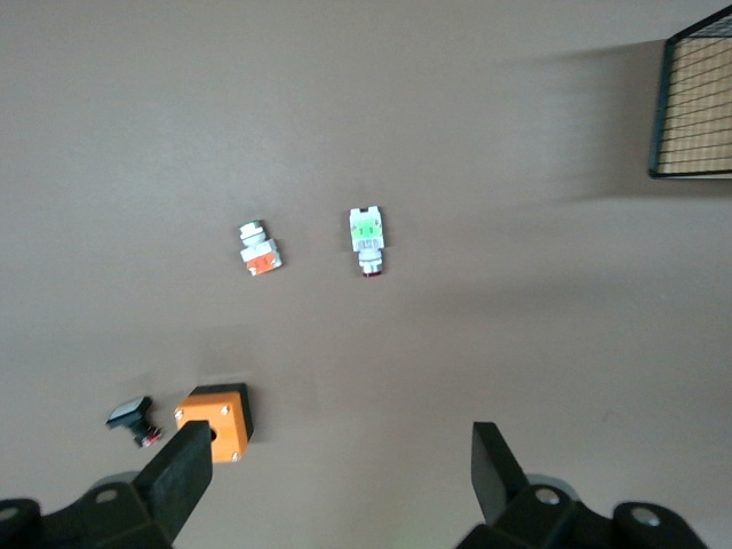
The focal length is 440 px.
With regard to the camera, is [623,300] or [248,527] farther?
[248,527]

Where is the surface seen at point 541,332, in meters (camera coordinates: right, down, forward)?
(0.226, 0.070, 0.582)

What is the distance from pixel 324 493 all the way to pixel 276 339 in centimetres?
24.0

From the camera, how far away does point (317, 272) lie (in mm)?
568

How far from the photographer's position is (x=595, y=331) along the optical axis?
0.58 m

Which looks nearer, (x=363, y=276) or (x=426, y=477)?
(x=363, y=276)

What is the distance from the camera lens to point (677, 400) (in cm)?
60.0

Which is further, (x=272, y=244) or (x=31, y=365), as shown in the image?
(x=31, y=365)

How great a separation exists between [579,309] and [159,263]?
1.791ft

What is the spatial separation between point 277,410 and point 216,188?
30.4cm

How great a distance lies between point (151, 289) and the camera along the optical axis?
0.57m

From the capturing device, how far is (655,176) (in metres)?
0.53

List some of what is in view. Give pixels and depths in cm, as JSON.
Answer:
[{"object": "red button", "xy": [366, 239], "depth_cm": 53.0}]

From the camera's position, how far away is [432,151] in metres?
0.54

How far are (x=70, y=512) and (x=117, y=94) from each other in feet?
1.82

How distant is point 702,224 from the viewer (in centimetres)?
55.3

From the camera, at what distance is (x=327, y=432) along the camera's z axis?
2.010ft

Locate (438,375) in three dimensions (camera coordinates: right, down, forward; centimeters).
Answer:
(9.2, 12.9, 59.5)
